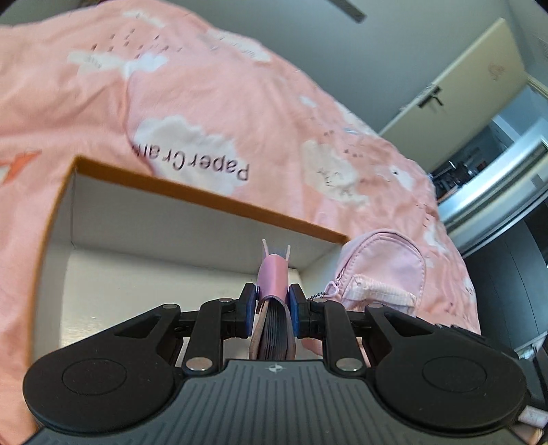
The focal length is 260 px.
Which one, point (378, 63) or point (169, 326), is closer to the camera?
point (169, 326)

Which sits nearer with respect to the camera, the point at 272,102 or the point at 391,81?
the point at 272,102

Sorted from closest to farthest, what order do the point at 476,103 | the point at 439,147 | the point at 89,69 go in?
the point at 89,69, the point at 476,103, the point at 439,147

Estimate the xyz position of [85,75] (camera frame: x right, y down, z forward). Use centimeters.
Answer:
(-27.0, -21.6, 23.7)

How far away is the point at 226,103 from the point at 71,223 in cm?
27.3

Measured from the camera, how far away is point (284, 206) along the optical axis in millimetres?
367

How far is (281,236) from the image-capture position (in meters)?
0.266

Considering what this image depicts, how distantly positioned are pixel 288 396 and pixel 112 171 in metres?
0.169

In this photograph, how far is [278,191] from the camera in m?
0.363

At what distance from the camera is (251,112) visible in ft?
1.194

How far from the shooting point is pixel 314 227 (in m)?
0.266

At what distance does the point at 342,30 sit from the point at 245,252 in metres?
1.764

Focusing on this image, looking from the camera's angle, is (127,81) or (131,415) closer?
(131,415)

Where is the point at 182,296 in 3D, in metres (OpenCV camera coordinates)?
(-0.095, 0.071, 0.243)

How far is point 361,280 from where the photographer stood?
0.179m

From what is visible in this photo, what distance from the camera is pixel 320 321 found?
0.100 meters

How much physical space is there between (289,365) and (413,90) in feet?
7.151

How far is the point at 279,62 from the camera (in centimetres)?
80.8

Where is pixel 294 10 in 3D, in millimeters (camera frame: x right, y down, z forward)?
(120, -1391, 1207)

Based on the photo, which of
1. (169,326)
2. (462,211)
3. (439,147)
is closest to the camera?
(169,326)

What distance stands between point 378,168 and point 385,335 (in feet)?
2.768

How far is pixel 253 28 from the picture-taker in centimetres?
129.6

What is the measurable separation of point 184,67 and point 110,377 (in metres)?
0.417
